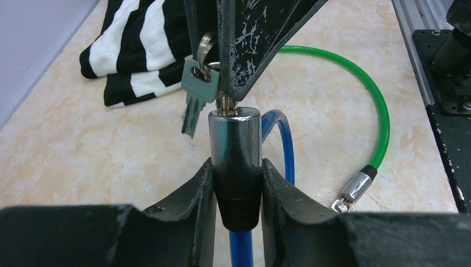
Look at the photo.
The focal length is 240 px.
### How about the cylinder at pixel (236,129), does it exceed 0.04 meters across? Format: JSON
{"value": false}

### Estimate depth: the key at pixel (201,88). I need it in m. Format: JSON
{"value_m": 0.103}

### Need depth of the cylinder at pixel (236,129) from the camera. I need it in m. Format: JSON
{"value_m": 0.102}

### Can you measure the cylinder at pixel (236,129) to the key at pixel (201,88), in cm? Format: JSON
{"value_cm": 2.3}

